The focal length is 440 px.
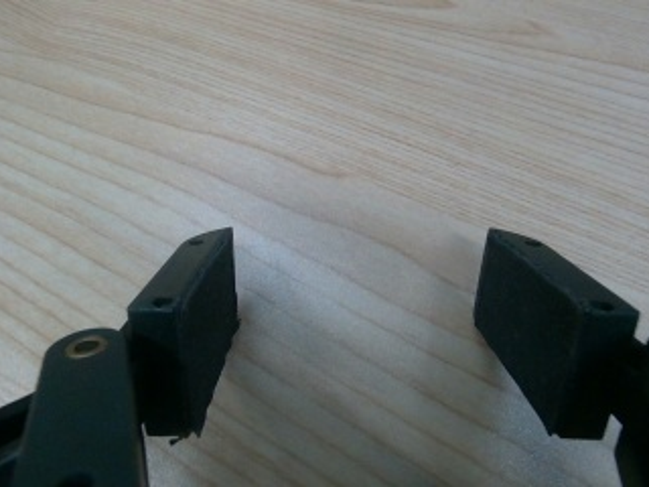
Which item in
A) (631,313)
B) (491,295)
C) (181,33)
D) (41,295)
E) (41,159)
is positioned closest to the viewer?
(631,313)

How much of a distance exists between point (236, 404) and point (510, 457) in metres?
0.061

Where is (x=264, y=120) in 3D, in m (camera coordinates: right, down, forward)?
(-0.020, -0.040, 0.144)

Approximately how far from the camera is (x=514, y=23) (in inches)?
6.61

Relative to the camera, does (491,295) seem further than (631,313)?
Yes

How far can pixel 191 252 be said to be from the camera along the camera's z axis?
0.270 ft

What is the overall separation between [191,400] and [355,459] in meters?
0.044

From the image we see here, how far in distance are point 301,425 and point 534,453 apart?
0.051 metres

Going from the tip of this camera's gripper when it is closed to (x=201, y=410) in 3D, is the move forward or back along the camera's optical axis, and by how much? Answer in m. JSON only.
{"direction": "back", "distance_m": 0.039}

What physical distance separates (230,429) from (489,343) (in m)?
0.062

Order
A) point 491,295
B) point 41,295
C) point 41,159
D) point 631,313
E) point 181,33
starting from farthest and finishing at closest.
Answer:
point 181,33
point 41,159
point 41,295
point 491,295
point 631,313

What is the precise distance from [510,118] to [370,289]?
0.077 meters

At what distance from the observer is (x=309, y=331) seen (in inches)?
4.29

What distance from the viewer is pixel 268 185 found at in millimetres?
131

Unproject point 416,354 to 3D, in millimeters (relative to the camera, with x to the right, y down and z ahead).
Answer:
(22, 27, 107)

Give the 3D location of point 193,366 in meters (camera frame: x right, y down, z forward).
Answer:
(-0.021, 0.020, 0.070)

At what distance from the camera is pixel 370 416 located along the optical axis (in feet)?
0.326

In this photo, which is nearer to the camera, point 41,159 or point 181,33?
point 41,159

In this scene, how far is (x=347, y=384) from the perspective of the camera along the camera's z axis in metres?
0.103

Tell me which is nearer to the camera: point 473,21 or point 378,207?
point 378,207

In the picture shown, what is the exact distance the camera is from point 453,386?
103 millimetres

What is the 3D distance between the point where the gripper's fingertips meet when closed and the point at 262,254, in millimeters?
24

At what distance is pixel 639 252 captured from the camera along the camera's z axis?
12.0 centimetres

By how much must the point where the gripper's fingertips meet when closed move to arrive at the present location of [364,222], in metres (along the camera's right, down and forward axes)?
(0.005, -0.012, 0.012)

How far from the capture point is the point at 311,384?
10.3cm

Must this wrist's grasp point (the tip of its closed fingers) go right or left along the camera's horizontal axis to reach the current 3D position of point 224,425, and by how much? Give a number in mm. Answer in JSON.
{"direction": "left", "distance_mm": 29}

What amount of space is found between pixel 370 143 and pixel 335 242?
0.123 ft
